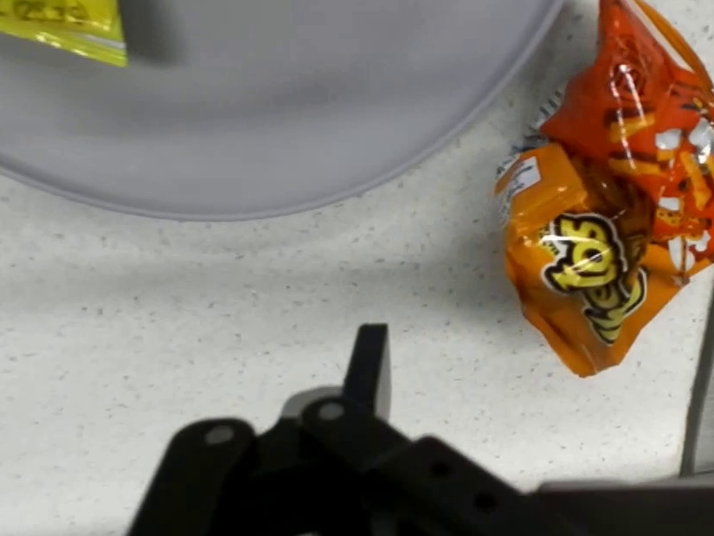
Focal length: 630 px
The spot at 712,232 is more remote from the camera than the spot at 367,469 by 0.111 m.
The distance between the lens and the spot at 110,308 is 0.295 m.
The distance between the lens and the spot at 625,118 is 0.180 m.
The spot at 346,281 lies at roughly 0.282 m from the camera.
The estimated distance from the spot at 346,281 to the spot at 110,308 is 0.105 m.
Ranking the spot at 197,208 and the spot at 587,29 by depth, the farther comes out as the spot at 197,208.
